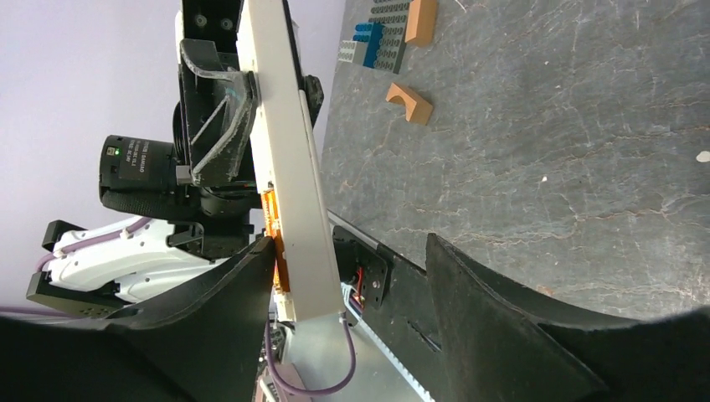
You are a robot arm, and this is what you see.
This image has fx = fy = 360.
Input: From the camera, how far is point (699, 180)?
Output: 201 mm
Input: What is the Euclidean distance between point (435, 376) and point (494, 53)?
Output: 332 mm
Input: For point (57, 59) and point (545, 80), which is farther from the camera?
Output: point (57, 59)
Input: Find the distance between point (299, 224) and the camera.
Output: 147 mm
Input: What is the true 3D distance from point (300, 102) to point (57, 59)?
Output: 678 mm
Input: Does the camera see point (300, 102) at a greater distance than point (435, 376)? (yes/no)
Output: no
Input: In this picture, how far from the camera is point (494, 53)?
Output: 350 mm
